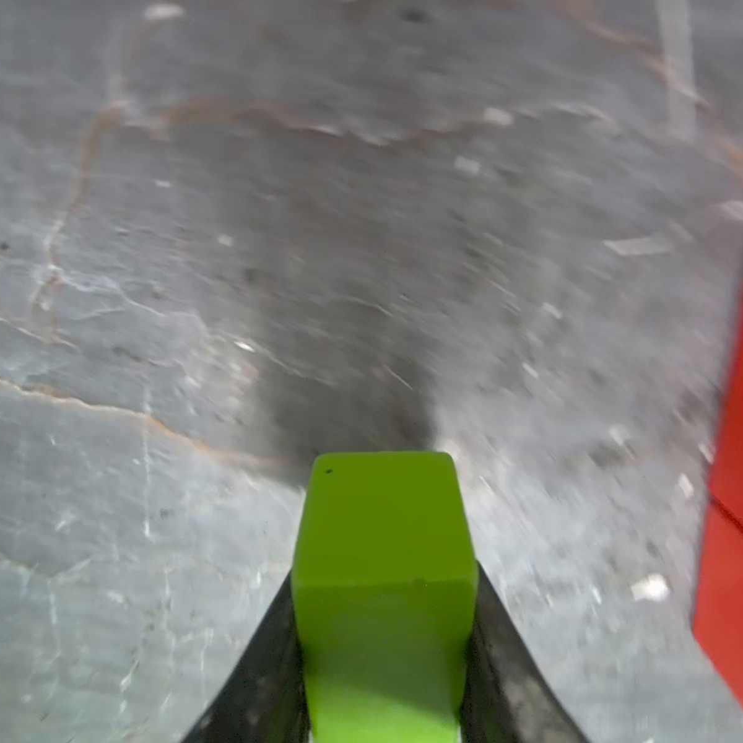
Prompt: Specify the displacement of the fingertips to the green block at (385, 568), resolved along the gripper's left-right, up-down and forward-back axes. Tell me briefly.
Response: Estimate: 0.0 cm left, 2.5 cm up and 1.3 cm back.

